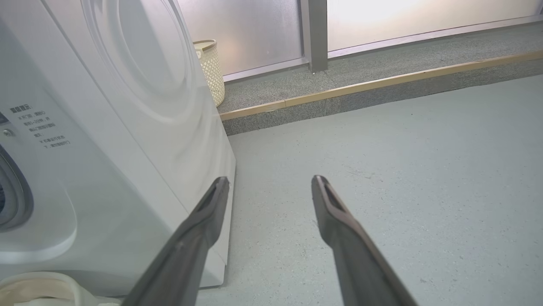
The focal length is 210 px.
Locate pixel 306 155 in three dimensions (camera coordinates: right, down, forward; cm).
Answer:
(13.2, 1.0, 80.9)

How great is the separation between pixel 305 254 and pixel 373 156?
1.385 ft

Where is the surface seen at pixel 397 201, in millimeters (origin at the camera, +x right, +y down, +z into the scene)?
(355, 137, 589)

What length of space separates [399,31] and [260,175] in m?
1.069

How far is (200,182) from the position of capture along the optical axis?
0.464 metres

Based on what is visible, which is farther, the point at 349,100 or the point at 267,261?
the point at 349,100

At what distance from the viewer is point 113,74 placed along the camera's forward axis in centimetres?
25.0

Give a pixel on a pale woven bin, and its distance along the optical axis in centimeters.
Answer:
(209, 67), 84.9 centimeters

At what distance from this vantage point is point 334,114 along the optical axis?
98.7 centimetres

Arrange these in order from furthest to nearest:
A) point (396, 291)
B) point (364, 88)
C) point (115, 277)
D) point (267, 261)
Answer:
point (364, 88), point (267, 261), point (115, 277), point (396, 291)

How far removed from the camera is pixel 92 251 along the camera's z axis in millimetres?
338

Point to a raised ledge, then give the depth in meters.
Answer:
[361,84], 0.914 meters

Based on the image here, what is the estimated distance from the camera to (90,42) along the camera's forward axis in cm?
22.0

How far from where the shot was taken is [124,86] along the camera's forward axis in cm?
26.8

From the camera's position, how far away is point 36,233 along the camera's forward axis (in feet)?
1.098

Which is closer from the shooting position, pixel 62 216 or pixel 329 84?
pixel 62 216

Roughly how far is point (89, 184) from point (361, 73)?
3.498 ft

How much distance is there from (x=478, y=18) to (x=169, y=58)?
1.567m

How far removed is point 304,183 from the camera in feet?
2.303
